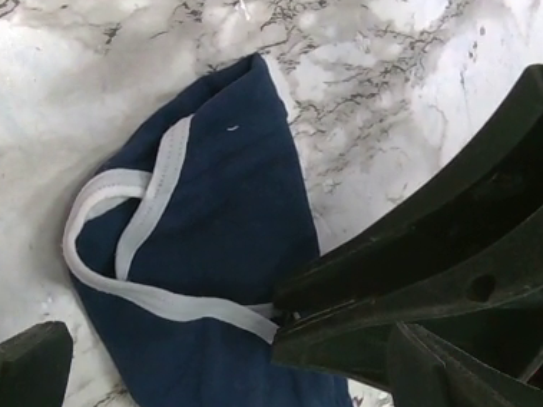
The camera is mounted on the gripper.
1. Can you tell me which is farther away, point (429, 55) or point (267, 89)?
Point (429, 55)
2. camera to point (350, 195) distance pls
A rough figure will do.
276 mm
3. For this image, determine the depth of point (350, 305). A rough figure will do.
187 mm
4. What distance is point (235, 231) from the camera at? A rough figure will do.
208 mm
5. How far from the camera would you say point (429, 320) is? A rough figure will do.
173 mm
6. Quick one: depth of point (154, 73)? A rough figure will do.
192 mm
